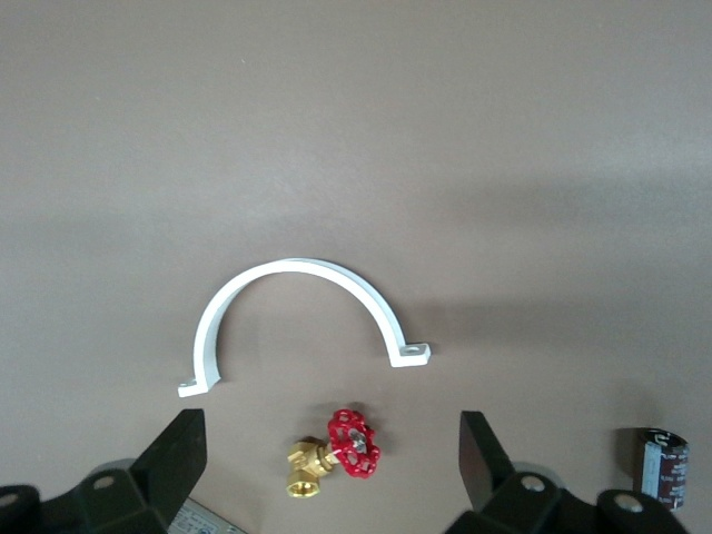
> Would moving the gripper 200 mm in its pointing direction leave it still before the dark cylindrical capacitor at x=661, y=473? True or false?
false
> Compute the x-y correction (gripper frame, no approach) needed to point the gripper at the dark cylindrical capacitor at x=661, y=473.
right: 21.7 cm, down: 8.7 cm
